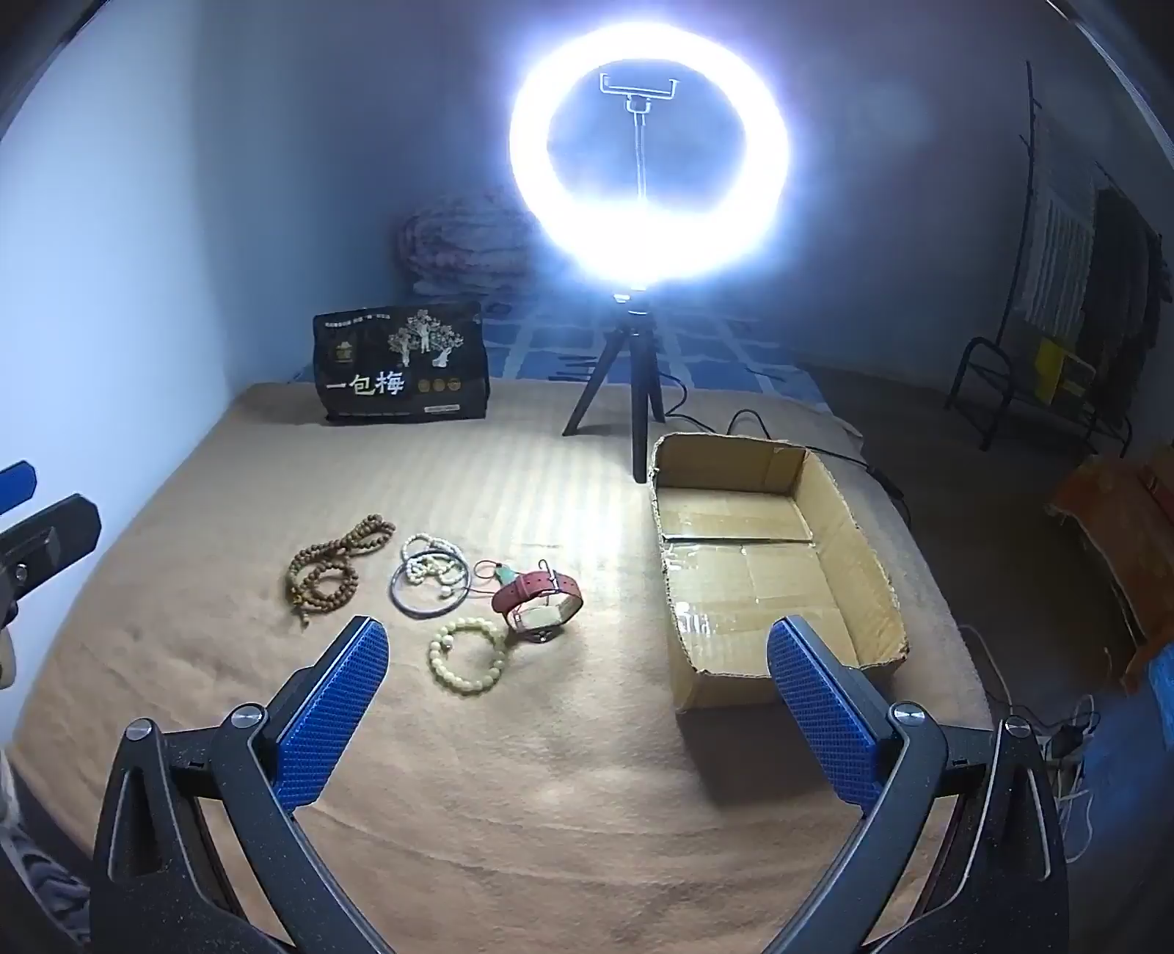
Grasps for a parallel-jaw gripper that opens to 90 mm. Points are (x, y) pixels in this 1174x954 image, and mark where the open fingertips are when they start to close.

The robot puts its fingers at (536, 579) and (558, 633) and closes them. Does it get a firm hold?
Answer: Yes

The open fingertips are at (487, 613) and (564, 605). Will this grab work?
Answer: No

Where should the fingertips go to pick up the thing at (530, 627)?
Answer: [[481, 613], [594, 600]]

